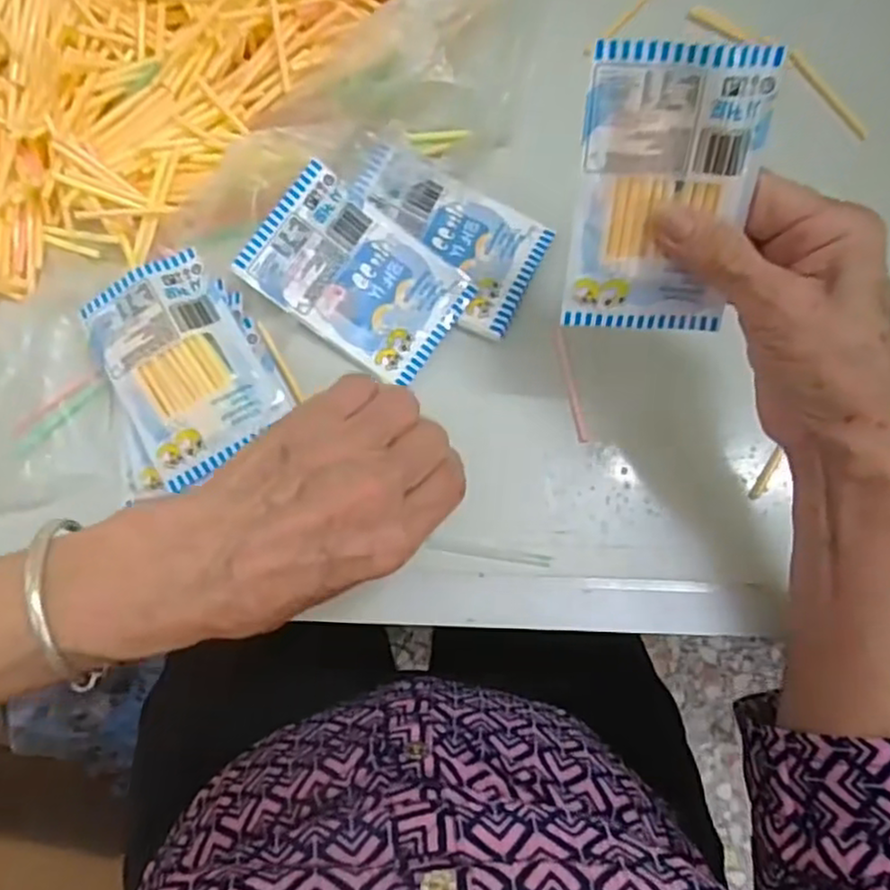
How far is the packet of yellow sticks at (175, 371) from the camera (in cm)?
33.8
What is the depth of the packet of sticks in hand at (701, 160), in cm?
26.5
